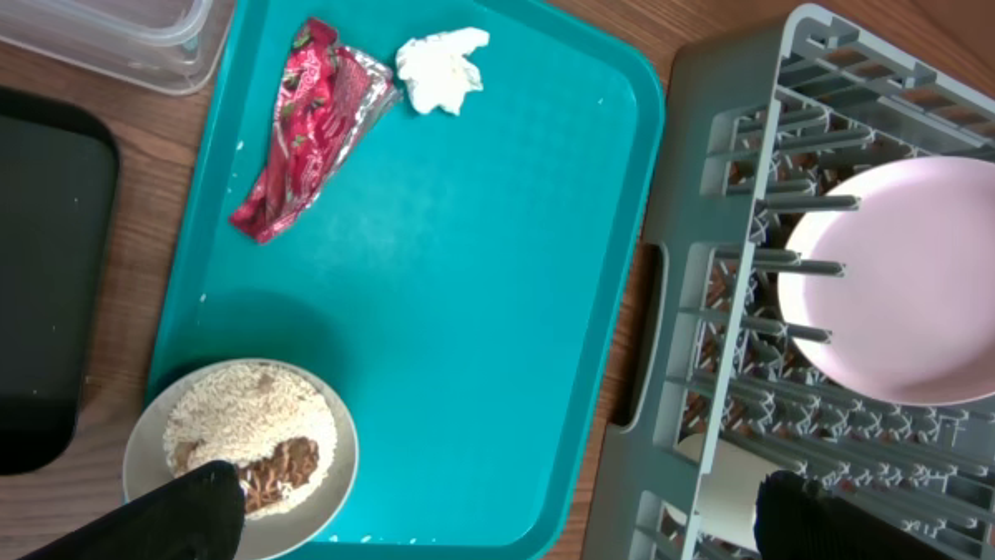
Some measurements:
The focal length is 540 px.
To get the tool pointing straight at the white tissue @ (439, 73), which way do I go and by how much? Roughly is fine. left by 2 in / up by 2 in
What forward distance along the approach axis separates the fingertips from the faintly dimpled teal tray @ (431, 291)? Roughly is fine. 11 in
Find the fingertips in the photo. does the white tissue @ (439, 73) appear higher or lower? higher
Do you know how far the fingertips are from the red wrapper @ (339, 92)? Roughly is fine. 11 in
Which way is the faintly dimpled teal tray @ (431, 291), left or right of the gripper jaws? left
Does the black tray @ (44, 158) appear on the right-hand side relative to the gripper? no
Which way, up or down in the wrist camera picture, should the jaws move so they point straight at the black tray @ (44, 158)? up
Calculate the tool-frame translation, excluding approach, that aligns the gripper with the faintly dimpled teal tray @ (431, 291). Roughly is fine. left by 2 in / down by 4 in
